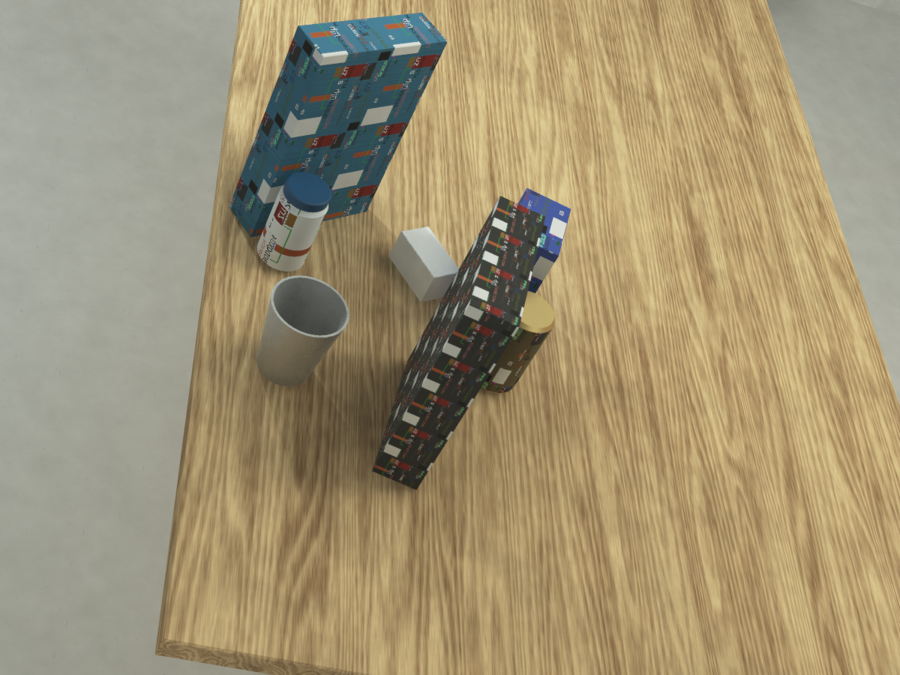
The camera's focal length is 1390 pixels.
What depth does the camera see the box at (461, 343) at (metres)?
1.37

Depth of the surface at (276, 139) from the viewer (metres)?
1.61

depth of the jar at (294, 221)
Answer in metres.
1.61

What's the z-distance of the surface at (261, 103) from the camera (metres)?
1.87

